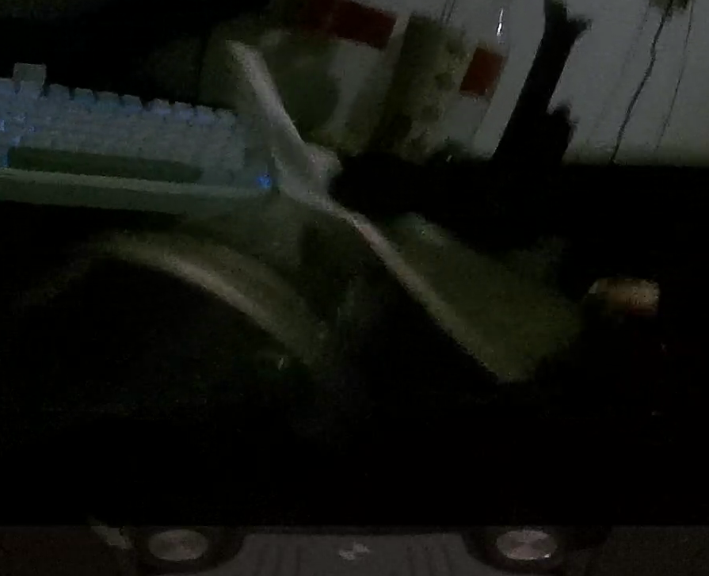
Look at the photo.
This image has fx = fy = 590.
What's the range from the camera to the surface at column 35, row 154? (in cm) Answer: 28.9 cm.
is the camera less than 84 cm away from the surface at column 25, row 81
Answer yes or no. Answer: Yes.
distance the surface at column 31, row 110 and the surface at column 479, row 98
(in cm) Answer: 49.8 cm.
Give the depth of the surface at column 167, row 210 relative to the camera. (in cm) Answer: 33.8 cm.
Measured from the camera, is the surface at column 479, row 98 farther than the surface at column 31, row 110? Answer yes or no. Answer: Yes.
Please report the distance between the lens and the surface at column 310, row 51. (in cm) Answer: 65.2 cm.
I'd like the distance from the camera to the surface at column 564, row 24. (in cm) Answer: 65.4 cm.
